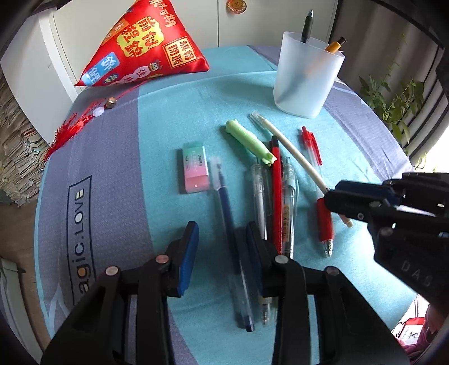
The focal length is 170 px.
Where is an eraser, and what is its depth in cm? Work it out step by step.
Location: (196, 171)
Edge pixels: (183, 170), (207, 167)
Apparent span = sqrt((207 - 183)^2 + (170 - 167)^2) = 24 px
Actual span ≈ 2.0 cm
Depth = focal length * actual span / apparent span = 170 * 2.0 / 24 = 14.2 cm
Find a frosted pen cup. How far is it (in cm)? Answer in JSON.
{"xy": [306, 76], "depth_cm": 14.2}
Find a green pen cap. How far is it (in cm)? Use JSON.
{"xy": [250, 142], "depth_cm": 15.1}
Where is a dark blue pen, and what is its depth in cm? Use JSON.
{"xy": [227, 213], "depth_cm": 13.2}
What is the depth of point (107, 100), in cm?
21.4
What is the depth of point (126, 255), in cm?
11.2
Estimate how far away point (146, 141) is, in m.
0.17
